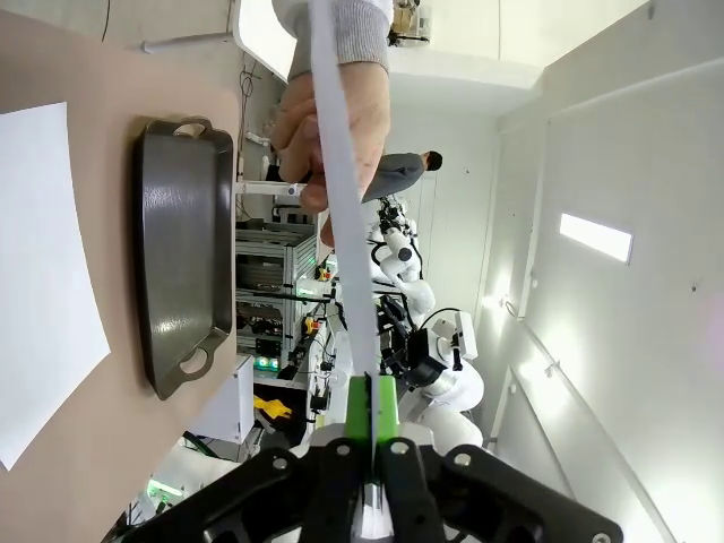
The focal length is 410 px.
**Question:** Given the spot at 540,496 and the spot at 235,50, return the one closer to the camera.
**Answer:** The spot at 540,496.

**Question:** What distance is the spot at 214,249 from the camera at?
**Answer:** 73 centimetres.

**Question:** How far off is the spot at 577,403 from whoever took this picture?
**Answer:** 262 centimetres.

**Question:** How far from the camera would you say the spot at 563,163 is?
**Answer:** 320 centimetres.

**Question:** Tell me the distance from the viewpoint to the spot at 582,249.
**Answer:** 284 centimetres.

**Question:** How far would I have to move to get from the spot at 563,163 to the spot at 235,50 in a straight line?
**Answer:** 289 centimetres.

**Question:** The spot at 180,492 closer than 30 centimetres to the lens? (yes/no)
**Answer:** No.

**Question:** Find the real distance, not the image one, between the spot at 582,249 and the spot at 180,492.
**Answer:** 303 centimetres.

